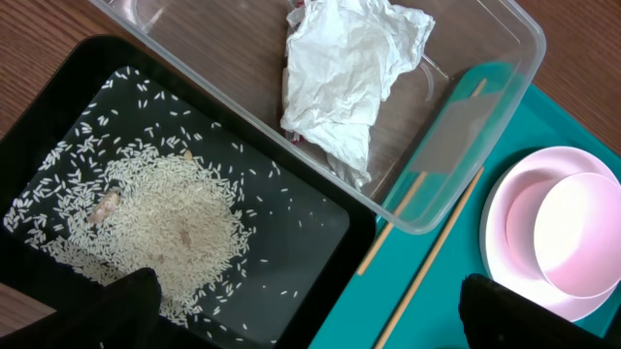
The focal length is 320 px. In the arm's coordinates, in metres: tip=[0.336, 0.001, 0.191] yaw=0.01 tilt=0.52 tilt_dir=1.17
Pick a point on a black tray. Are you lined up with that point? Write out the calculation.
Black tray: at (44, 279)
Where the gripper would land: (264, 215)
Gap right in the picture ≈ -0.169 m
Gap up in the picture ≈ -0.046 m
Picture right, in the arm's axes = (cos(yaw), sin(yaw)) = (cos(0.01), sin(0.01)) = (1.000, 0.010)
Picture up, in the arm's axes = (-sin(yaw), cos(yaw)) = (-0.010, 1.000)
Move = gap right × picture right + gap up × picture up = -0.169 × (1.000, 0.010) + (-0.046) × (-0.010, 1.000) = (-0.169, -0.048) m
Target = tip + move = (0.336, 0.001) + (-0.169, -0.048) = (0.167, -0.047) m
Length of the move = √((-0.169)² + (-0.048)²) = 0.176 m
Lined up (within 0.02 m)? 0.176 ≥ 0.02, so no
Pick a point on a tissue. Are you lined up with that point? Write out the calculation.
Tissue: at (359, 38)
Where the gripper would land: (264, 215)
Gap right in the picture ≈ 0.071 m
Gap up in the picture ≈ 0.149 m
Picture right, in the arm's axes = (cos(yaw), sin(yaw)) = (cos(0.01), sin(0.01)) = (1.000, 0.010)
Picture up, in the arm's axes = (-sin(yaw), cos(yaw)) = (-0.010, 1.000)
Move = gap right × picture right + gap up × picture up = 0.071 × (1.000, 0.010) + 0.149 × (-0.010, 1.000) = (0.070, 0.150) m
Target = tip + move = (0.336, 0.001) + (0.070, 0.150) = (0.406, 0.151) m
Length of the move = √(0.070² + 0.150²) = 0.166 m
Lined up (within 0.02 m)? 0.166 ≥ 0.02, so no
